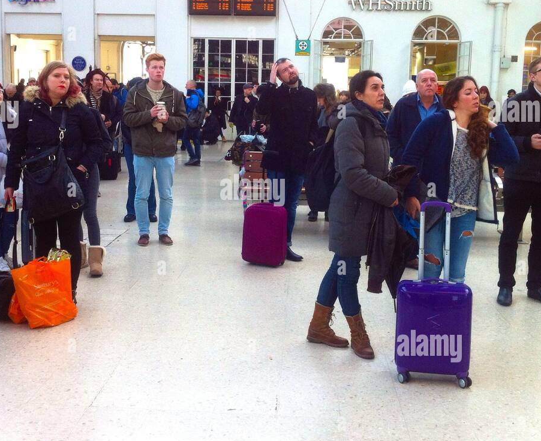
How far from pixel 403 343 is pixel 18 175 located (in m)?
3.09

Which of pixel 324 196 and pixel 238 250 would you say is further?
pixel 238 250

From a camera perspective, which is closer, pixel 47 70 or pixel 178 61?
pixel 47 70

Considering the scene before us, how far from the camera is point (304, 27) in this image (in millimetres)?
22125

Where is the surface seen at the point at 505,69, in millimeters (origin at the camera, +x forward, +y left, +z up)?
(21951, -7068, 4523)

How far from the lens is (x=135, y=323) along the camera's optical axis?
208 inches

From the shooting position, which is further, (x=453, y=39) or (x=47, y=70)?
(x=453, y=39)

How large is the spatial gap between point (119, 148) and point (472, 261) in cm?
714

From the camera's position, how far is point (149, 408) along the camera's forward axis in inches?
152

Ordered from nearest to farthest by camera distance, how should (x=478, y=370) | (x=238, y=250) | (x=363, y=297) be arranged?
(x=478, y=370), (x=363, y=297), (x=238, y=250)

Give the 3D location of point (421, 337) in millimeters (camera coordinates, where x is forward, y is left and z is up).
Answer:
(4185, -868, -671)

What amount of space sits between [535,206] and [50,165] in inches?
152

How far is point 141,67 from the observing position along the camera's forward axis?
28194mm

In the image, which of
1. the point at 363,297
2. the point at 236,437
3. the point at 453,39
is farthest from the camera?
the point at 453,39

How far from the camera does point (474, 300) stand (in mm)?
6156

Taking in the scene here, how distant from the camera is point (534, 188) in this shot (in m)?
5.92

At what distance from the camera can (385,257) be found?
172 inches

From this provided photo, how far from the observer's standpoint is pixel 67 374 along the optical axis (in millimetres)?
4302

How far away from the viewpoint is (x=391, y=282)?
4.49 meters

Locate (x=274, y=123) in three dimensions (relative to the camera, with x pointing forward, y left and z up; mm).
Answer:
(7297, -45, 978)

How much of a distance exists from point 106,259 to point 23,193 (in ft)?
6.22

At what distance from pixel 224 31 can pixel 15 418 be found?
65.4 feet

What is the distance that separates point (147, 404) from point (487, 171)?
2.76 metres
